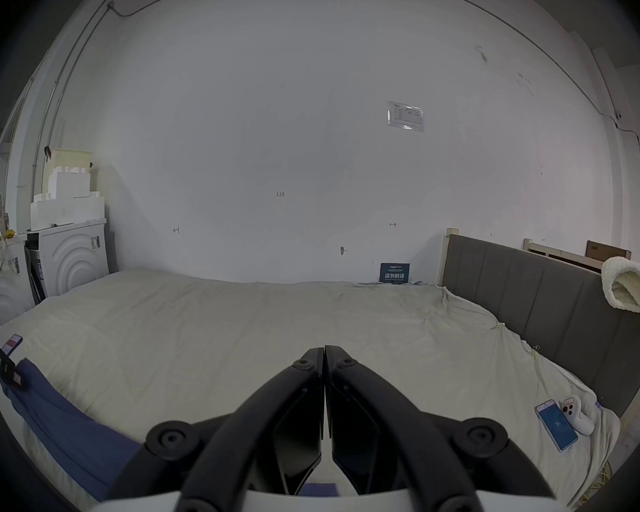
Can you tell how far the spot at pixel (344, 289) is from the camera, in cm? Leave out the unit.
103.6
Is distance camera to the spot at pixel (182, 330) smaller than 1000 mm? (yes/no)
Yes.
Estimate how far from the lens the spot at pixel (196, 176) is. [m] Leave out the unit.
1.065
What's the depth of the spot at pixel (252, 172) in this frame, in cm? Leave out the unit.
107.1
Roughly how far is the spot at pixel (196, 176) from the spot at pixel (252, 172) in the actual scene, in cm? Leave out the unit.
34.9
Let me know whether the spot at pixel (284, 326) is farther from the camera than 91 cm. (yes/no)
No.
